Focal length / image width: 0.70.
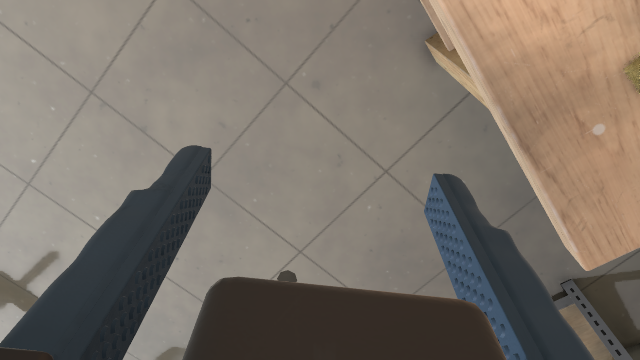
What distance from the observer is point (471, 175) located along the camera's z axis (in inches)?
54.07

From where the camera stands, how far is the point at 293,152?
136.2cm

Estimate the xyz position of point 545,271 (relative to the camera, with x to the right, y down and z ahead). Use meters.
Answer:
(0.754, 0.306, 1.510)

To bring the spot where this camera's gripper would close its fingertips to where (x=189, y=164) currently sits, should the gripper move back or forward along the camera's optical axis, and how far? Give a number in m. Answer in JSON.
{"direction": "back", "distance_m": 0.021}

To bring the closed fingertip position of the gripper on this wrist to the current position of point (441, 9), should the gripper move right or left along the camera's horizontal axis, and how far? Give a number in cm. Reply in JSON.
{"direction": "right", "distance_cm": 9.8}

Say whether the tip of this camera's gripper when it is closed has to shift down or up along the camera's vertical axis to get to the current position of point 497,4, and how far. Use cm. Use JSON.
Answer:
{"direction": "up", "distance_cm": 13.9}

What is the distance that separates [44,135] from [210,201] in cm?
53.0

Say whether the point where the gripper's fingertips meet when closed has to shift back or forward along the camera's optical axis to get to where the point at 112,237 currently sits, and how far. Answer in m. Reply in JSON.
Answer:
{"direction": "back", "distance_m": 0.062}

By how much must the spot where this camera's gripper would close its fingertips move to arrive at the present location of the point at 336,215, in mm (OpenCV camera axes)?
(53, 114, 1279)

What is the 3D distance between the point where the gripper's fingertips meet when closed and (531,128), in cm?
30.1

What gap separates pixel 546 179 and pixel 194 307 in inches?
57.09

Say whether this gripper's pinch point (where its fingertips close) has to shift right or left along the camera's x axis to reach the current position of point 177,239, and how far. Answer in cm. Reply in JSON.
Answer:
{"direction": "left", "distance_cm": 4.1}

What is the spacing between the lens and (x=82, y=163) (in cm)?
140.1

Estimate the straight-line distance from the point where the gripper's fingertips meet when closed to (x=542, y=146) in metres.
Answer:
0.31

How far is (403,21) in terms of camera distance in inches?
47.06

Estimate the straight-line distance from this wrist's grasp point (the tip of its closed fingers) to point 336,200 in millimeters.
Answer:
1259

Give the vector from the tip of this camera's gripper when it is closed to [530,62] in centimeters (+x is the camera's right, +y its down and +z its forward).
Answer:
(17.5, -9.8, 20.7)

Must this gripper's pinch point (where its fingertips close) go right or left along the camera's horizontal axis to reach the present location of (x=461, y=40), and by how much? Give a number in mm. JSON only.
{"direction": "right", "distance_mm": 116}

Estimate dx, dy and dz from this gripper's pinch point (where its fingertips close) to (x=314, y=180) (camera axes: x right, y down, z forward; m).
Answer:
(-0.017, 0.001, 1.230)

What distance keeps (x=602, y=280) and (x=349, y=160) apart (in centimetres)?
95.9
